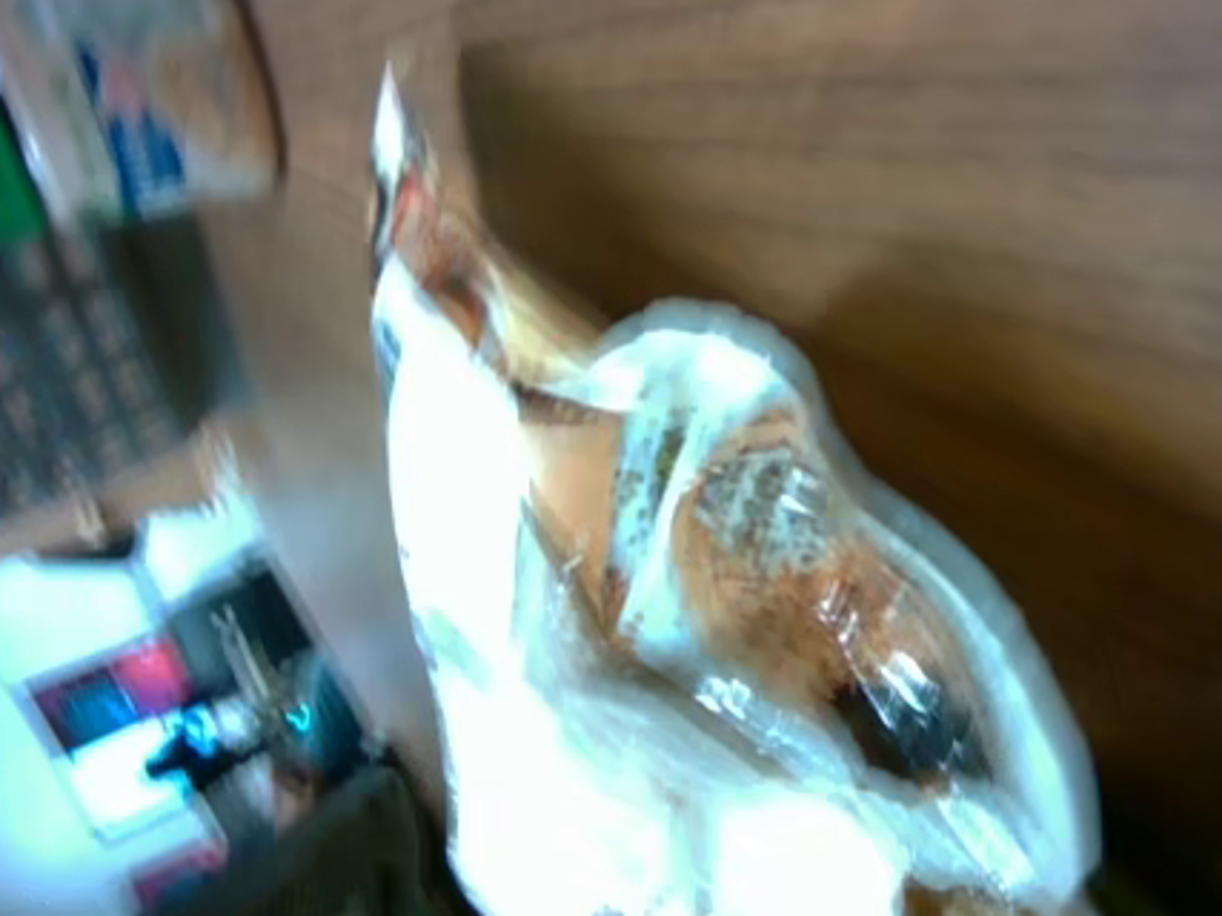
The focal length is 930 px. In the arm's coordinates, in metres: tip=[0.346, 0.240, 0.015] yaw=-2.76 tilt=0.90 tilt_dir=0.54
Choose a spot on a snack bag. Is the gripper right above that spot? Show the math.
Snack bag: pixel (765, 742)
Going straight down, the gripper lands at: (731, 817)
Gap right in the image ≈ 0.001 m
Gap up in the image ≈ 0.010 m
Image right, in the arm's axes = (cos(yaw), sin(yaw)) = (cos(-2.76), sin(-2.76)) = (-0.928, -0.372)
Image up, in the arm's axes = (-sin(yaw), cos(yaw)) = (0.372, -0.928)
Move = gap right × image right + gap up × image up = 0.001 × (-0.928, -0.372) + 0.010 × (0.372, -0.928) = (0.003, -0.010) m
New position = tip + move = (0.346, 0.240) + (0.003, -0.010) = (0.349, 0.230) m
Length of the move = √(0.003² + (-0.010)²) = 0.010 m
Lined up (within 0.02 m)? 0.010 < 0.02, so yes
